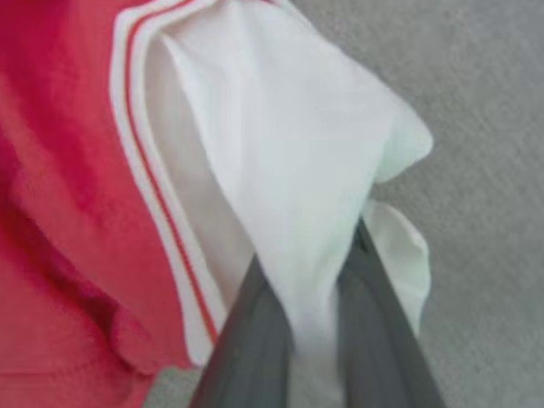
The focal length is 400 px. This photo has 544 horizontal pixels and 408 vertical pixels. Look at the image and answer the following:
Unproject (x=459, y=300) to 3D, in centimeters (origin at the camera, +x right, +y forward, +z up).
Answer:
(8.6, 18.1, -4.5)

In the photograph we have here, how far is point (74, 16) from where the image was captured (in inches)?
5.23

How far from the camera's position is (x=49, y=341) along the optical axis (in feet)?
0.486

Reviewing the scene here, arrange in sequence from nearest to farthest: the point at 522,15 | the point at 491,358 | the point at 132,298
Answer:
1. the point at 132,298
2. the point at 522,15
3. the point at 491,358

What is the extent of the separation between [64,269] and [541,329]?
0.213 meters

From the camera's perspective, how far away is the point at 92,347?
152 millimetres

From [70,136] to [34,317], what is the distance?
6.4 centimetres

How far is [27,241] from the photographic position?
0.155 meters

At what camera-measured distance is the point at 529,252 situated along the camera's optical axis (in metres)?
0.181

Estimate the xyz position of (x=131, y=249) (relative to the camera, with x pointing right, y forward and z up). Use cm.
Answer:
(-4.6, 13.8, -1.5)

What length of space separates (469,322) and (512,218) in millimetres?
53

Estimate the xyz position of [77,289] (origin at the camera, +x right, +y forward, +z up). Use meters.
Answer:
(-0.071, 0.156, -0.031)

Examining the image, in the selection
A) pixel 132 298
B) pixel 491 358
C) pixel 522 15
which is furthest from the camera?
pixel 491 358

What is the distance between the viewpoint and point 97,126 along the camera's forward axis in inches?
5.41

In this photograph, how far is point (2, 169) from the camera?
154 mm

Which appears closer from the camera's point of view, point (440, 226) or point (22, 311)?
point (22, 311)

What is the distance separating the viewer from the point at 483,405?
0.634ft

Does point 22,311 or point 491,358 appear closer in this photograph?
point 22,311

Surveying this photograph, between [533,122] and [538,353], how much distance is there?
4.50 inches

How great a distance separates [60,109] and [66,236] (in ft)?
0.142

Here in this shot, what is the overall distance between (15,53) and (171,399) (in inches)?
5.79

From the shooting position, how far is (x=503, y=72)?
0.168 meters

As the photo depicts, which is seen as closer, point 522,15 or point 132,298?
point 132,298
